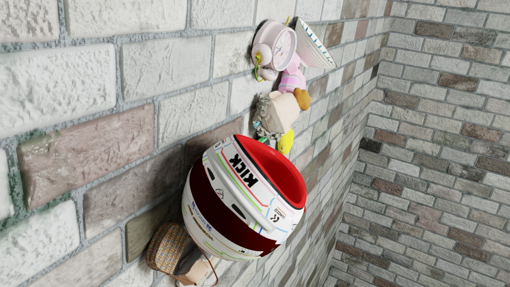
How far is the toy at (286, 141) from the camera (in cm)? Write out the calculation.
Opposite edges: (293, 130), (279, 152)
True span ≈ 8.4 cm
Span in the image = √((293 - 279)² + (152 - 130)²) = 26 px
Focal length ≈ 370 px
Depth = focal length × true span / span in the image = 370 × 8.4 / 26 = 119.5 cm
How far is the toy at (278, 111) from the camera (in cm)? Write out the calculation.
Opposite edges: (256, 104), (310, 104)
True span ≈ 14.0 cm
Span in the image = 310 - 256 = 54 px
Depth = focal length × true span / span in the image = 370 × 14.0 / 54 = 95.9 cm
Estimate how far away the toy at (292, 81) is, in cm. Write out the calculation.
Opposite edges: (294, 53), (307, 109)
True span ≈ 15.9 cm
Span in the image = √((307 - 294)² + (109 - 53)²) = 57 px
Depth = focal length × true span / span in the image = 370 × 15.9 / 57 = 103.2 cm
